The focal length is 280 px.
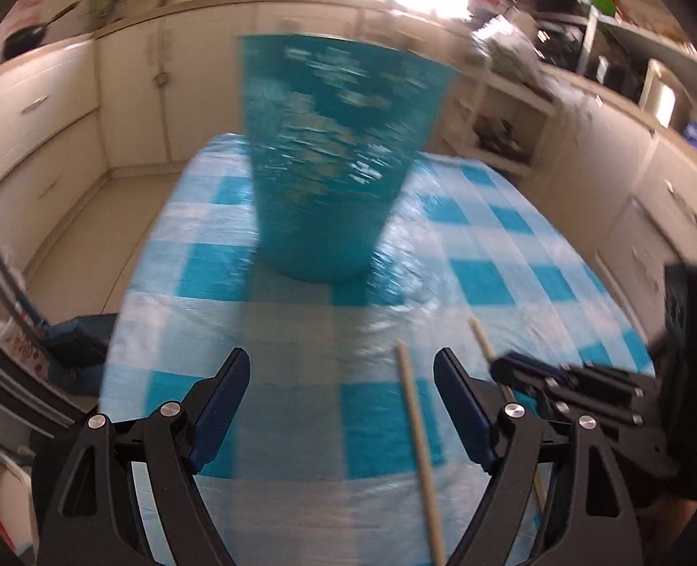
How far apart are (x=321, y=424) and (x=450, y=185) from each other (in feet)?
1.118

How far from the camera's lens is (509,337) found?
0.647ft

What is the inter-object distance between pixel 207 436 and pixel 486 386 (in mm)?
93

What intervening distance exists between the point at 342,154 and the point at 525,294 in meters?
0.218

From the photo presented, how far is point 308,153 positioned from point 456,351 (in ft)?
0.510

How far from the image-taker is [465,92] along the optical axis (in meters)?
0.762

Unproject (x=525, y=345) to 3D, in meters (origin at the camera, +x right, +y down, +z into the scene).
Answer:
(0.144, 0.051, 0.195)

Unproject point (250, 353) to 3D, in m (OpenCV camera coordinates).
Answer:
(-0.057, 0.041, 0.156)

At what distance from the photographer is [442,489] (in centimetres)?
11.6

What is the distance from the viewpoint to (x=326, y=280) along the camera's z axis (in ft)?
0.663

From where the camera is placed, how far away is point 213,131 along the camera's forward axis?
0.928 meters

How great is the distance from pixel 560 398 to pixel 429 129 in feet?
0.540

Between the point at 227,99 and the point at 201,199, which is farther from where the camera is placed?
the point at 227,99

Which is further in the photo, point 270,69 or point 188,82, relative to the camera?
point 188,82

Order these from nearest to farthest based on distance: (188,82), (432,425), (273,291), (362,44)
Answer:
1. (362,44)
2. (432,425)
3. (273,291)
4. (188,82)

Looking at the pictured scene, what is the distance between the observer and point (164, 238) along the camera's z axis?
20.3 cm

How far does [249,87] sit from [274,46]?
3.0 cm

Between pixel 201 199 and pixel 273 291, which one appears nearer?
pixel 273 291

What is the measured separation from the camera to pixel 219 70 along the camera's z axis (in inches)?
29.09

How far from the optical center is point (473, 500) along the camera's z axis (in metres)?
0.111

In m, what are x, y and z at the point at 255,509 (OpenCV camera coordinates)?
(-0.043, 0.108, 0.097)

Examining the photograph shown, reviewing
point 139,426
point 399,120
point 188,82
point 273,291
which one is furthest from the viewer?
point 188,82

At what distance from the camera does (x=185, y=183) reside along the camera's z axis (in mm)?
259
